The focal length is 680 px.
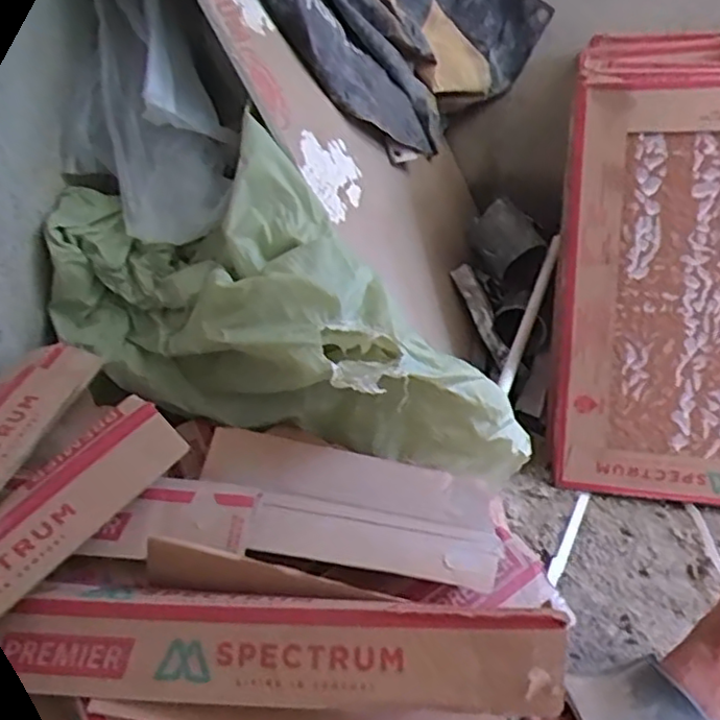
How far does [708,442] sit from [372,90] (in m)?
0.66

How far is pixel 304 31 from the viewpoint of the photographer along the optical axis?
0.86 m

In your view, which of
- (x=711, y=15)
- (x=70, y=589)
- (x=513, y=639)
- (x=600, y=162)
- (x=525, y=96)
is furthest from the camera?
(x=525, y=96)

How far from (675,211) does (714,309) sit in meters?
0.13

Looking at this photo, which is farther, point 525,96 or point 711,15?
point 525,96

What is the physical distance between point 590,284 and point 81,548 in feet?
2.15

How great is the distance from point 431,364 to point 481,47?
33.17 inches

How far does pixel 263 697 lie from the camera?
0.44m

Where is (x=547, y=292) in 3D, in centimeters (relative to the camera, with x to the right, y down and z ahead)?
(28.3, -10.2, 103.3)

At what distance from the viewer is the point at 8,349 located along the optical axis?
70.7cm

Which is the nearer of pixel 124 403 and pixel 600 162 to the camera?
pixel 124 403

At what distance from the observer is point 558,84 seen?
4.274 ft

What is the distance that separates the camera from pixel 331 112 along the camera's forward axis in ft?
2.86

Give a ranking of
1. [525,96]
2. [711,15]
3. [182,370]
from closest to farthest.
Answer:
1. [182,370]
2. [711,15]
3. [525,96]

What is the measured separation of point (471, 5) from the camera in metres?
1.25

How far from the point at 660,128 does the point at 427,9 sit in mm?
579

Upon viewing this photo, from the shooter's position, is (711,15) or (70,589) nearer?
(70,589)

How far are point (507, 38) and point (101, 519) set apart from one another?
1.13m

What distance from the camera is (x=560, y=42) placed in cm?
124.0

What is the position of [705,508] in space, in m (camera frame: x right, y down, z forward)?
(0.441, 0.190, 0.873)

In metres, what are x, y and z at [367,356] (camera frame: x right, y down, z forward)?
(0.008, -0.004, 0.662)

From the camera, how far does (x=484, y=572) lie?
56.7 cm

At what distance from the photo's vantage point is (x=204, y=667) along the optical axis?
17.96 inches
